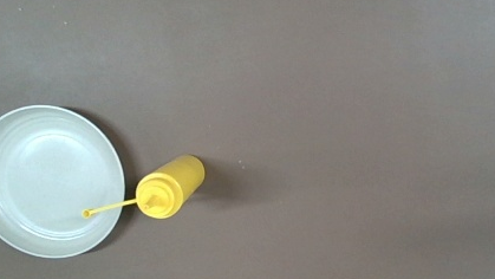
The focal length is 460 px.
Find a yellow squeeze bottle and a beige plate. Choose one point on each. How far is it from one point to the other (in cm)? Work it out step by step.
Yellow squeeze bottle: at (169, 187), depth: about 45.5 cm
Beige plate: at (49, 182), depth: about 59.9 cm
Difference in the image plane: about 19.8 cm
Depth difference = 59.9 - 45.5 = 14.4 cm
Straight-line distance = sqrt(difference in the image plane^2 + depth difference^2) = sqrt(19.8^2 + 14.4^2) = 24.5 cm
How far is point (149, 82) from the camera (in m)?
0.583
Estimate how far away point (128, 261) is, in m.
0.621
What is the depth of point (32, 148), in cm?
59.1
